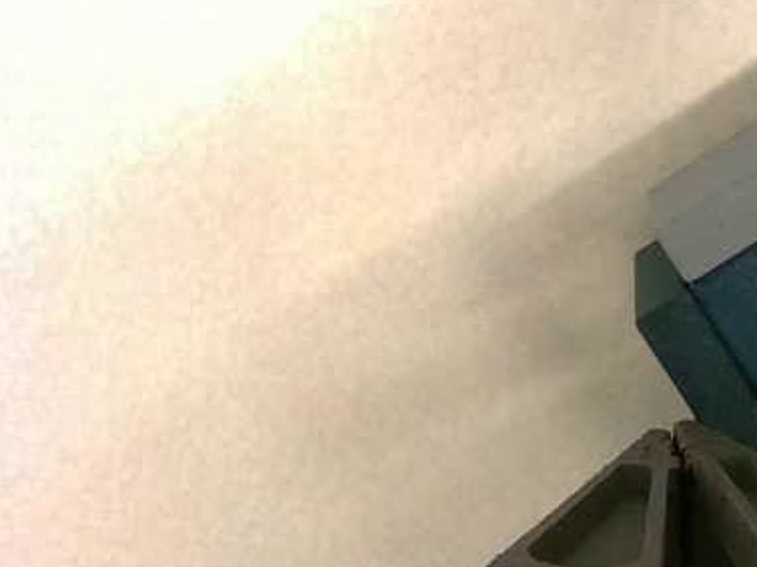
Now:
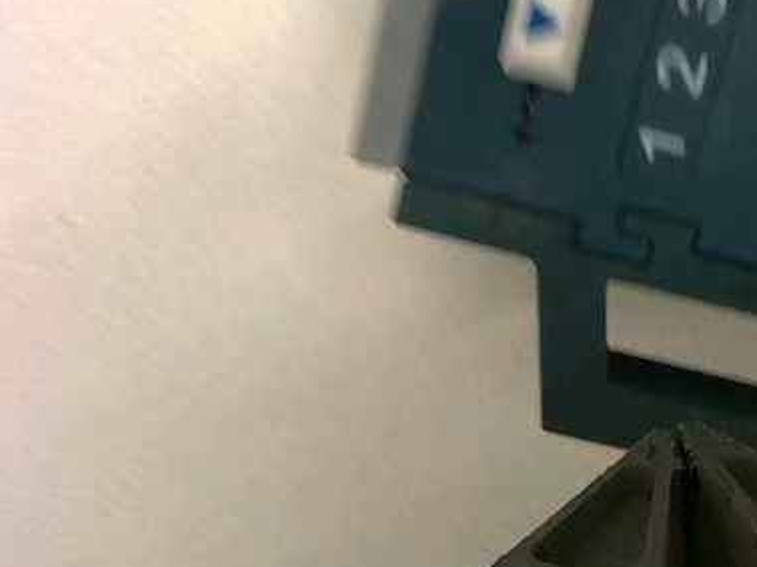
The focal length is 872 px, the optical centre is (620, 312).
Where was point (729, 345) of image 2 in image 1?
out of view
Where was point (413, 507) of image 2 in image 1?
out of view
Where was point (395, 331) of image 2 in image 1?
out of view
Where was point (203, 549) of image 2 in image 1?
out of view
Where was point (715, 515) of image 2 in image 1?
on the gripper
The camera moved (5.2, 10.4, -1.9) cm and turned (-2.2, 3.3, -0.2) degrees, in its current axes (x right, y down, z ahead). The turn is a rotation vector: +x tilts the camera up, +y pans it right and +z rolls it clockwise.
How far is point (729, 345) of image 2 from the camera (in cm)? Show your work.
In image 1: out of view, so can't triangulate
Depth ≈ 27.7 cm
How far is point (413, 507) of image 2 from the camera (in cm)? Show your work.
In image 1: out of view, so can't triangulate
Depth ≈ 28.6 cm
